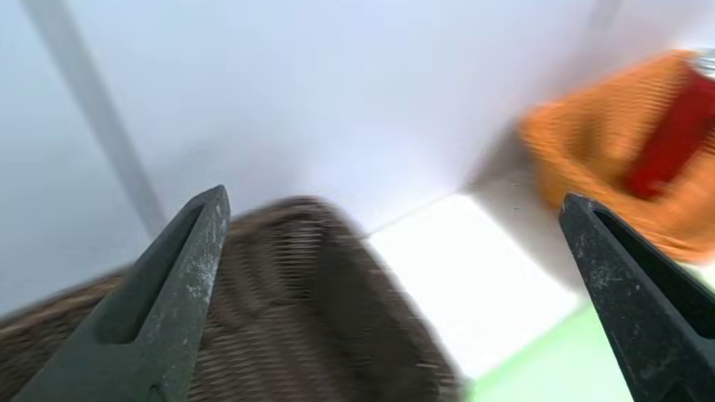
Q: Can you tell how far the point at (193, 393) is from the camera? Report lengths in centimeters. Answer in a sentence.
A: It's 35 centimeters away.
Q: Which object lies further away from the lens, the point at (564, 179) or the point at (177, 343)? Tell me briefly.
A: Probably the point at (564, 179).
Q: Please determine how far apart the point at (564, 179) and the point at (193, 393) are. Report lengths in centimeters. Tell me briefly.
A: approx 36 centimeters
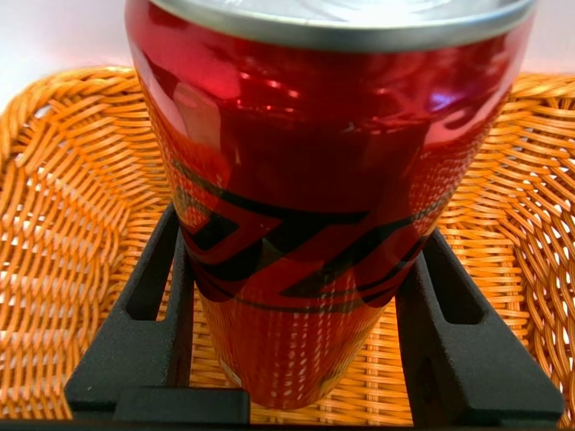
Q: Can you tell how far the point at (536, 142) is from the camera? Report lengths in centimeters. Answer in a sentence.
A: It's 19 centimeters away.
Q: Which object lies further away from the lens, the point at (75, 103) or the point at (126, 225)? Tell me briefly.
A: Probably the point at (126, 225).
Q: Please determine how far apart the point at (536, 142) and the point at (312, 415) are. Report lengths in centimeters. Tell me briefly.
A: approx 17 centimeters
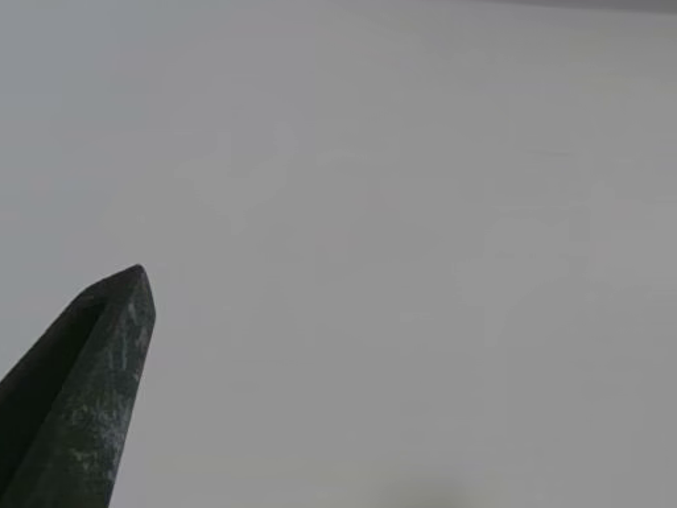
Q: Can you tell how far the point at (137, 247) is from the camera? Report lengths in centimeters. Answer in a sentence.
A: It's 27 centimeters away.
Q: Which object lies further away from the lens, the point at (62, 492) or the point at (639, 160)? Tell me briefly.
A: Probably the point at (639, 160).
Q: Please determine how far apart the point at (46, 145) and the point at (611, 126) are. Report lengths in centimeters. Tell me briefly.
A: approx 21 centimeters
